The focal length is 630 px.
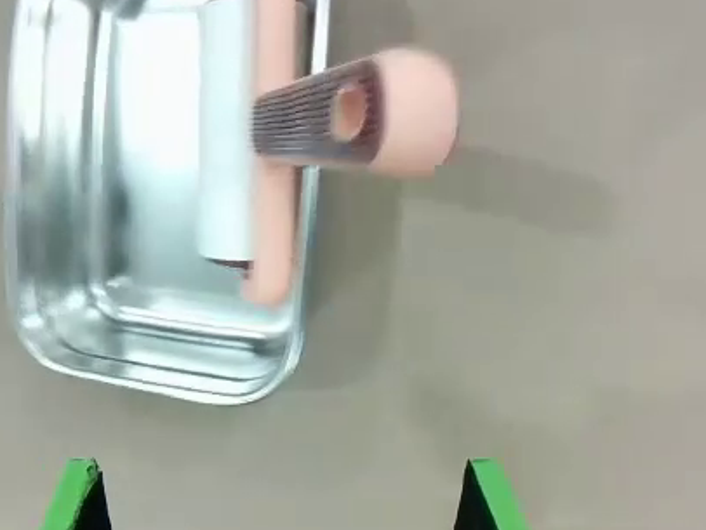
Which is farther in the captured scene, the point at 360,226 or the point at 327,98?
the point at 360,226

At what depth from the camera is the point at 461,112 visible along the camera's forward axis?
257 mm

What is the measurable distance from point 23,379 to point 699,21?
38.3 centimetres

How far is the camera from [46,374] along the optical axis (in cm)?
31.1

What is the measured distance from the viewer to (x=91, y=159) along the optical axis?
10.85 inches

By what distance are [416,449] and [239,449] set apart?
88 millimetres

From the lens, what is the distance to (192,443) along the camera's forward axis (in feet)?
1.00

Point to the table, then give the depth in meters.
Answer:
[609, 322], 0.262 meters

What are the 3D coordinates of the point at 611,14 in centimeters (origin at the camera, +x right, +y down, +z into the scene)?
(11.0, -10.7, 24.0)

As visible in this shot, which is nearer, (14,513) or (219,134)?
(219,134)

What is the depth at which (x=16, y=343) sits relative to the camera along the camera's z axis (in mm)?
310

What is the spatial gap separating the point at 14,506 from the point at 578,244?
35.2 centimetres

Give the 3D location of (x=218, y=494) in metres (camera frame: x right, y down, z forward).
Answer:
(-0.069, 0.118, 0.307)

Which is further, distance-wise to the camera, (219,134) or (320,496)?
(320,496)

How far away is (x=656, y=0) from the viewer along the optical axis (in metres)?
0.23

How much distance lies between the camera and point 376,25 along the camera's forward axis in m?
0.26

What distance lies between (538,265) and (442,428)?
0.09 metres

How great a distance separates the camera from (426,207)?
266 millimetres
